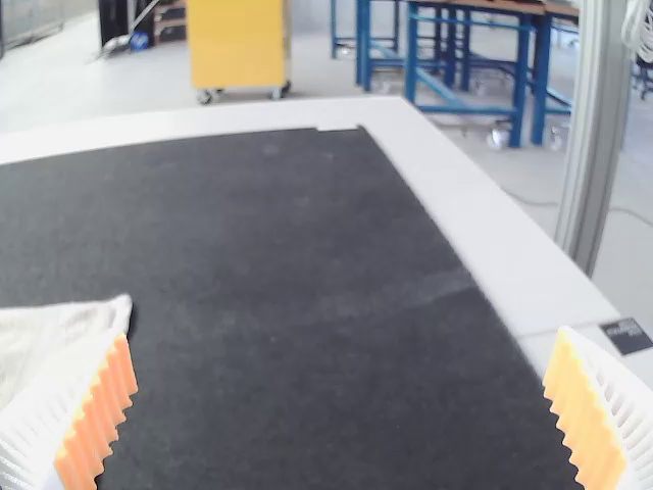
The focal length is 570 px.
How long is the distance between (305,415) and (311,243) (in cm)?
24.5

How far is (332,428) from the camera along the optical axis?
35.0 cm

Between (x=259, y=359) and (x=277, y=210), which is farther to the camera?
(x=277, y=210)

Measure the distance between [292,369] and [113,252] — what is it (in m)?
0.27

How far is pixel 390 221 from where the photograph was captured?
2.035ft

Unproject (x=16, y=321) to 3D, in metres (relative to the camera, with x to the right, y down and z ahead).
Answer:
(-0.292, 0.059, 0.435)

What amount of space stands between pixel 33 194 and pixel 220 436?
0.56m

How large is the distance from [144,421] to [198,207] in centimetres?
35.2

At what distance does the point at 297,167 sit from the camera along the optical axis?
2.517ft

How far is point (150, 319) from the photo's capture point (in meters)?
0.45

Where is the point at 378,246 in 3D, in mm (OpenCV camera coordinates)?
(44, -11, 567)

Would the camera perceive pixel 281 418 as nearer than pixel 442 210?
Yes

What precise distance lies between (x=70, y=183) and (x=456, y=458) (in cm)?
66.7

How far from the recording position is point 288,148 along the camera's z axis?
0.84m

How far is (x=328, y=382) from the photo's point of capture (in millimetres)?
389

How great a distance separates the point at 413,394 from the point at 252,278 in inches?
8.00

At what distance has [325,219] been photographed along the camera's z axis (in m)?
0.62

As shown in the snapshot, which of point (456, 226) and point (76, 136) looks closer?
point (456, 226)

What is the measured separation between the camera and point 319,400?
14.66 inches

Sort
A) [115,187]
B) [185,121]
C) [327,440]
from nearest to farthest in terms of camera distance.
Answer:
[327,440] → [115,187] → [185,121]

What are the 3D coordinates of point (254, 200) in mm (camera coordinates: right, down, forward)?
(-96, -68, 669)

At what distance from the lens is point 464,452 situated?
1.070ft

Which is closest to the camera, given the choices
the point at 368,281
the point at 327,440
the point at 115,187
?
the point at 327,440
